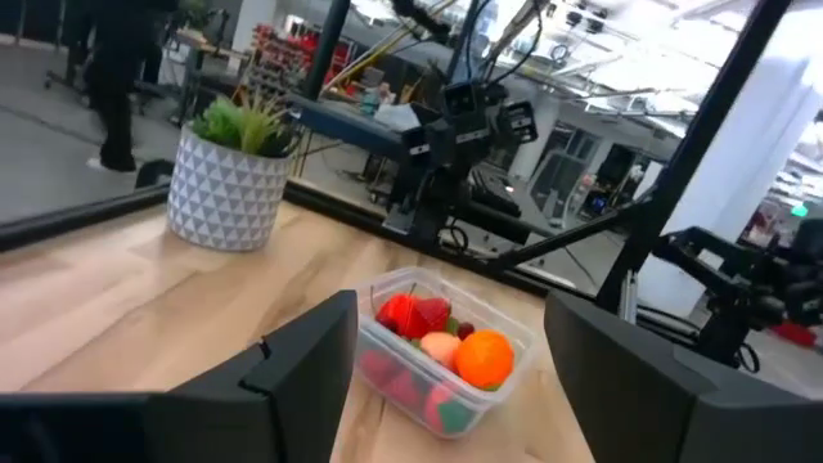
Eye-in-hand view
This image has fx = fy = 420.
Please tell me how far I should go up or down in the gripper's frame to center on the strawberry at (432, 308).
down: 14.0 centimeters
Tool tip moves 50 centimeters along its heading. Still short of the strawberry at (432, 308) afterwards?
no
